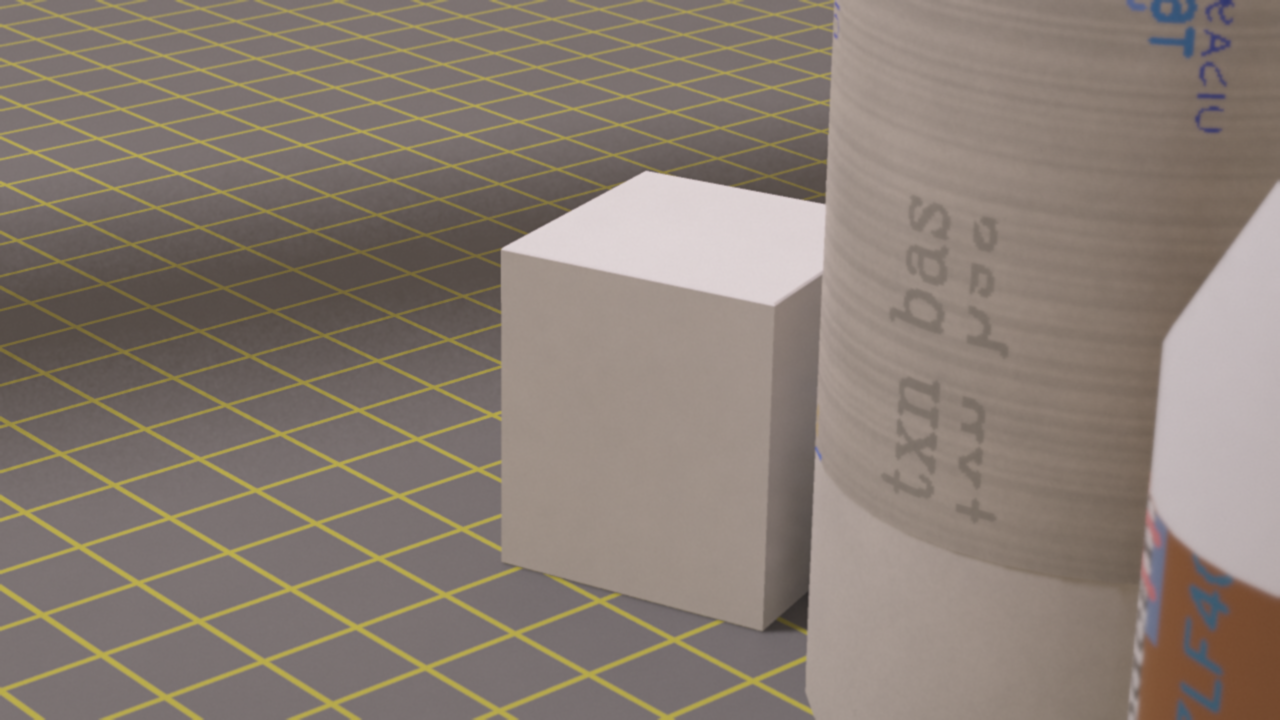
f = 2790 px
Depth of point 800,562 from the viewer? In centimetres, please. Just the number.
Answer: 44.8
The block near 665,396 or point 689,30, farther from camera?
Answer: point 689,30
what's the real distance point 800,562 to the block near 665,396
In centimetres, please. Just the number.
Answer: 3.7
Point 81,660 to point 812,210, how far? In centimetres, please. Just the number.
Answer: 13.8
